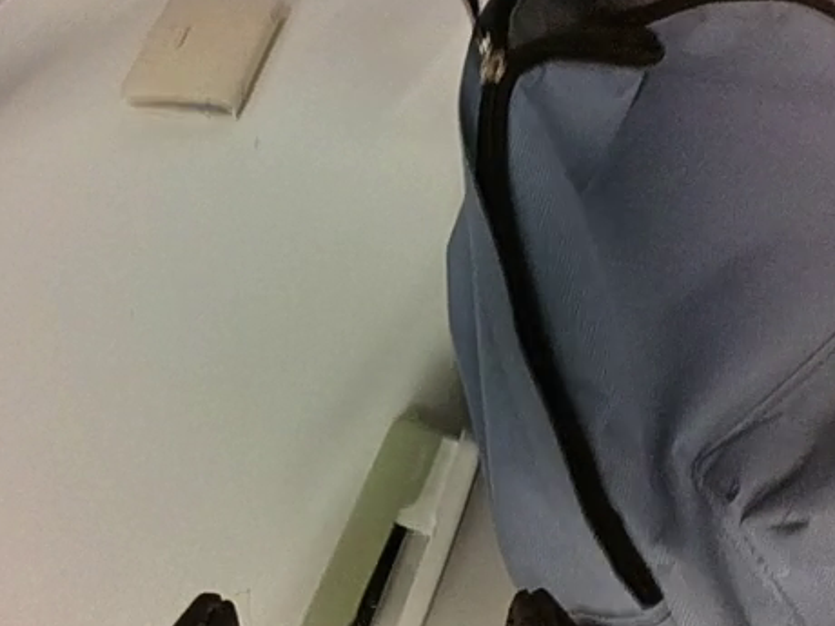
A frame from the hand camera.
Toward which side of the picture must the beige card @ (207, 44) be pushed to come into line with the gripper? Right.
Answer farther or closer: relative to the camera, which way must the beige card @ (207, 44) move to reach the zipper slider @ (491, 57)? Closer.
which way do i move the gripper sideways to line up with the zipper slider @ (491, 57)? Right.
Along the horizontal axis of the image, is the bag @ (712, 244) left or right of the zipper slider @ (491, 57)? Right.
